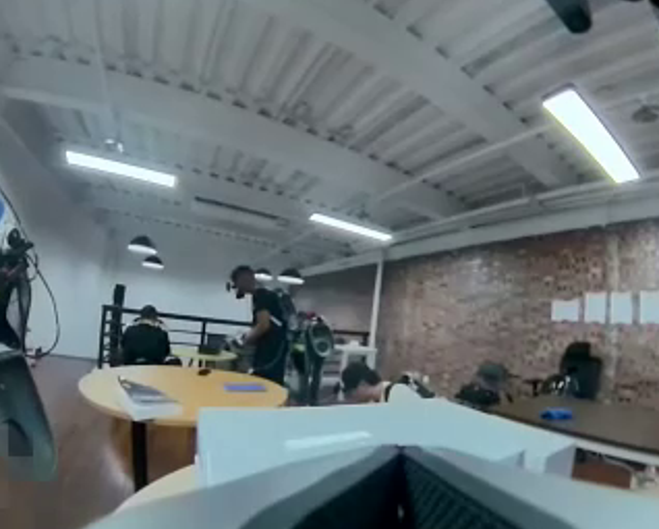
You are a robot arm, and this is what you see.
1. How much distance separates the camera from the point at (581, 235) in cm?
257 cm
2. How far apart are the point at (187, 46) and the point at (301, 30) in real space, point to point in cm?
89 cm
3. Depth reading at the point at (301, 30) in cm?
186 cm
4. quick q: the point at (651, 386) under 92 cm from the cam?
Nope
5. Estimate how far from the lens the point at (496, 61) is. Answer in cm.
173 cm
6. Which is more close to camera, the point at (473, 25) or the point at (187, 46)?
The point at (473, 25)
